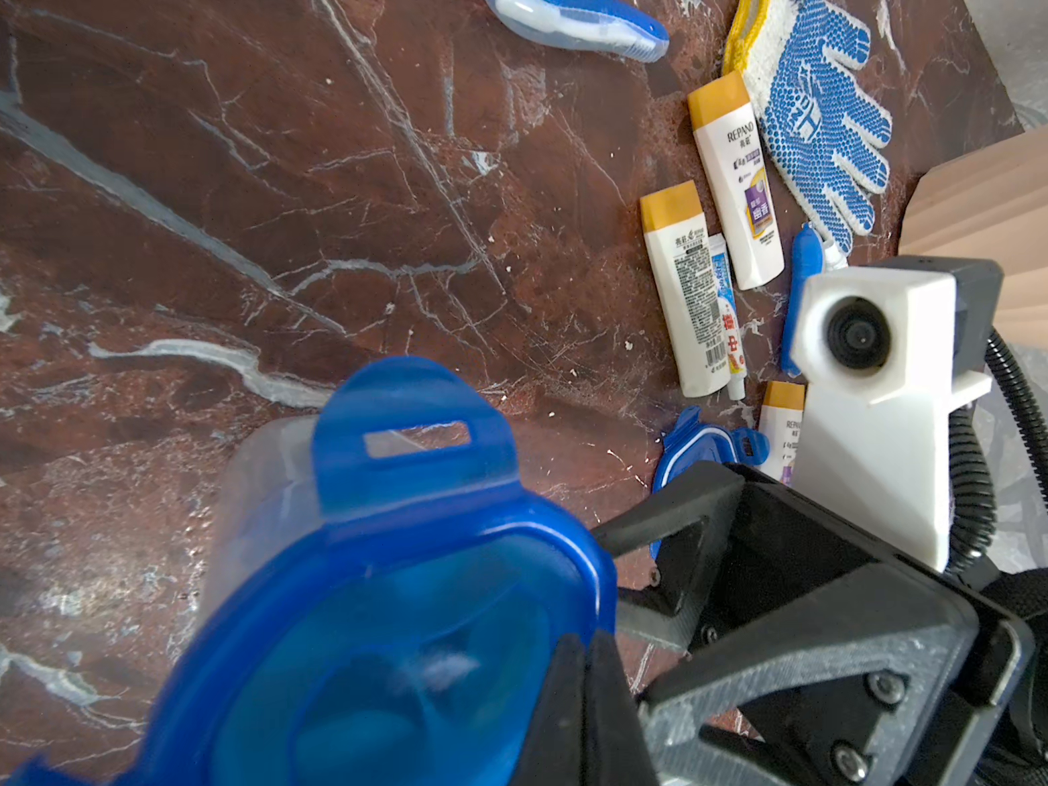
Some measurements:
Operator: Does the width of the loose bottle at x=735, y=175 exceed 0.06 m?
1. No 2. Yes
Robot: 1.
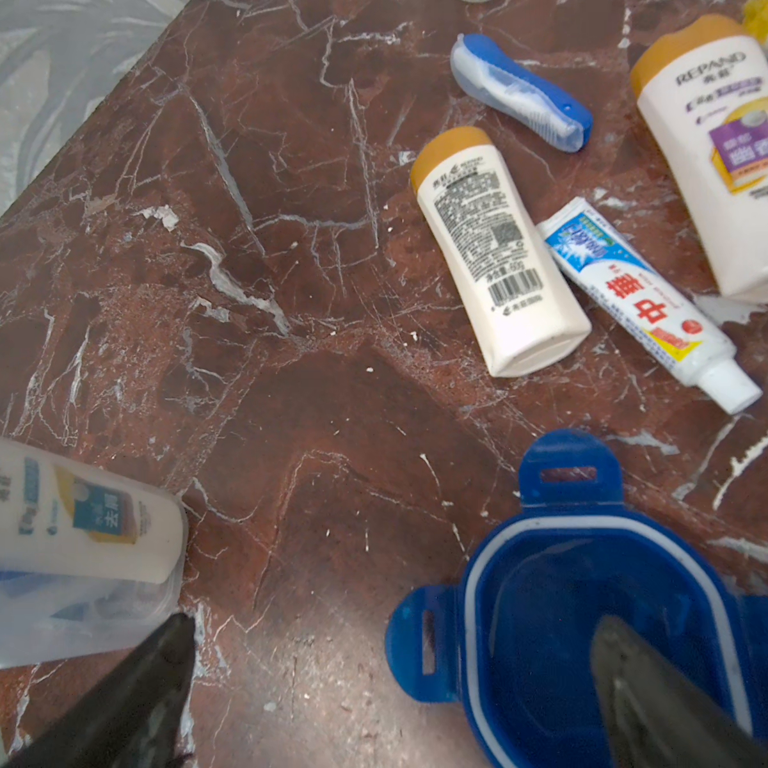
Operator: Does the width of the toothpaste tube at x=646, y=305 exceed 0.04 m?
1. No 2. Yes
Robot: 1.
